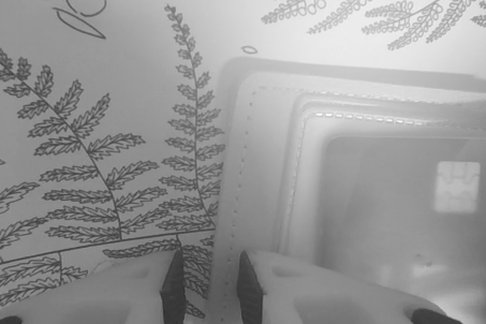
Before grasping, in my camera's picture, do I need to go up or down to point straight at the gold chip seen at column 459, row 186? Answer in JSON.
{"result": "up"}
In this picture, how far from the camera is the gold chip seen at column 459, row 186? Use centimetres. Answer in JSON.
{"result_cm": 10}
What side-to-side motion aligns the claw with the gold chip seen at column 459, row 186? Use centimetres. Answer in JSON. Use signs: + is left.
{"left_cm": -6}
